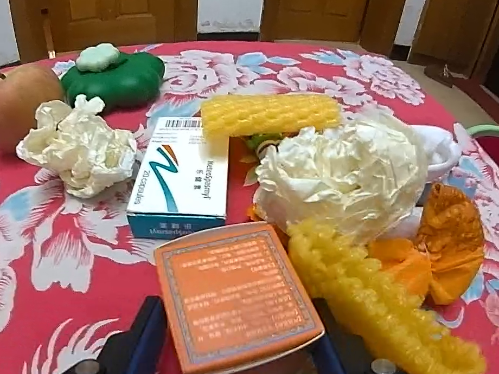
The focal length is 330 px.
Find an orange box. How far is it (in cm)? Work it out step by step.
Location: (241, 311)
Endpoints: (170, 328), (304, 289)
Size in the image = √((304 - 170)² + (328 - 289)²) = 140 px
True size ≈ 4.3 cm
Distance from the camera = focal length × true size / size in the image = 330 × 4.3 / 140 = 10.1 cm
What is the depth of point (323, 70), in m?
0.34
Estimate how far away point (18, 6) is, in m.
1.14
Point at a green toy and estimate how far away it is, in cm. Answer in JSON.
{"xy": [129, 84], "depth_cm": 24.3}
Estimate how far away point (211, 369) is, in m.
0.09
